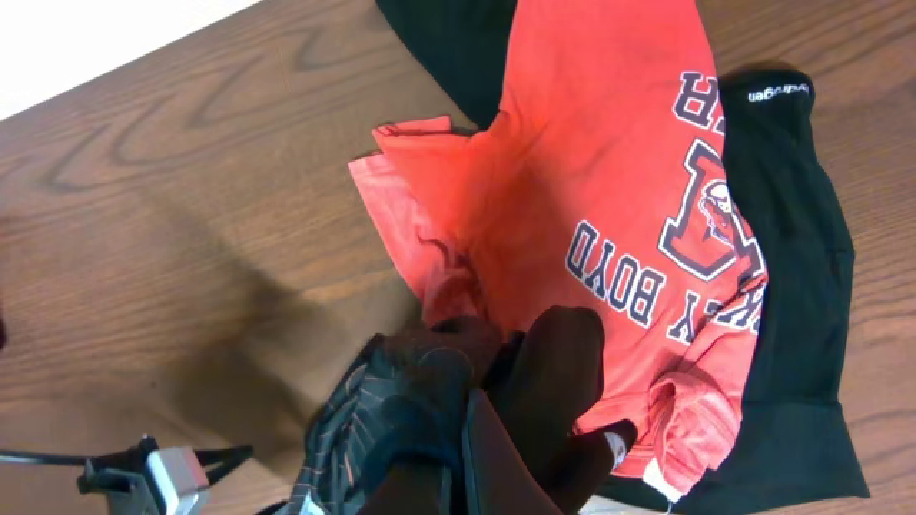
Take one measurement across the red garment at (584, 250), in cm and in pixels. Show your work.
Real size ~ 28.4 cm
Opposite edges: (416, 293), (737, 212)
Size in the image = sqrt((737 - 416)**2 + (293 - 212)**2) = 331 px
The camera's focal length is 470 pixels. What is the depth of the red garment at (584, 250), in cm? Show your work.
Depth = focal length * real size / size in the image = 470 * 28.4 / 331 = 40.3 cm
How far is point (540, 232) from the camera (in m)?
0.409
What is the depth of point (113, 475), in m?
0.297
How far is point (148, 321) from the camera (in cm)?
49.1
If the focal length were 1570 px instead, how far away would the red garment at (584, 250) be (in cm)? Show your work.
Depth = focal length * real size / size in the image = 1570 * 28.4 / 331 = 134.7 cm
